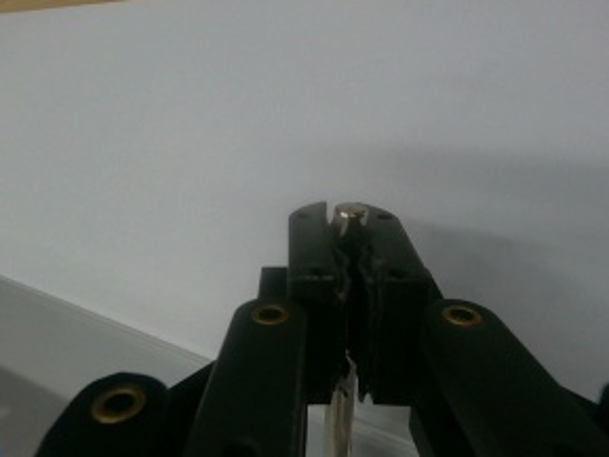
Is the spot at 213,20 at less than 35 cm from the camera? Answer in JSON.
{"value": true}

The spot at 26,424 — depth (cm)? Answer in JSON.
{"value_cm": 16.0}

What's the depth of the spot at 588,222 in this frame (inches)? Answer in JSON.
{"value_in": 4.9}

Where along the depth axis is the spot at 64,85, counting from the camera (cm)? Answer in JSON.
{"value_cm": 26.2}

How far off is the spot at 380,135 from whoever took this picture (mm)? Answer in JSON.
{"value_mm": 163}

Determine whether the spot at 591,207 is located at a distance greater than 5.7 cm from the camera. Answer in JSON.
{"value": true}

